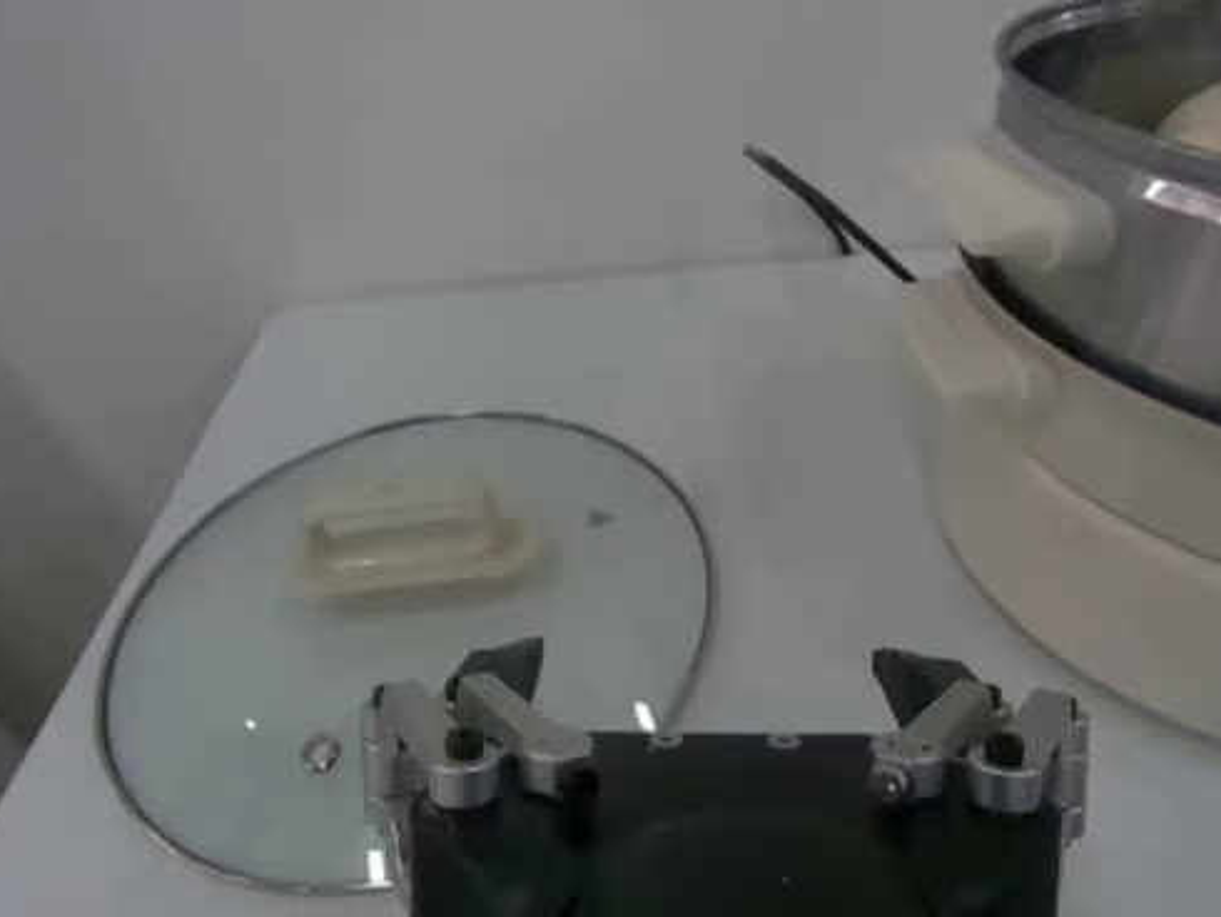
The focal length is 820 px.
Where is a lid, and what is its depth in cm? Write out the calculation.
Pixel: (245, 666)
Edges: (121, 791), (672, 486)
Size in pixels = sqrt((672 - 121)^2 + (791 - 486)^2) = 630 px
Physical size ≈ 28.5 cm
Distance = focal length * physical size / size in pixels = 820 * 28.5 / 630 = 37.1 cm
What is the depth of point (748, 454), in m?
0.488
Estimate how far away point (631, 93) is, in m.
0.577
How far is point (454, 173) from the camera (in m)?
0.595
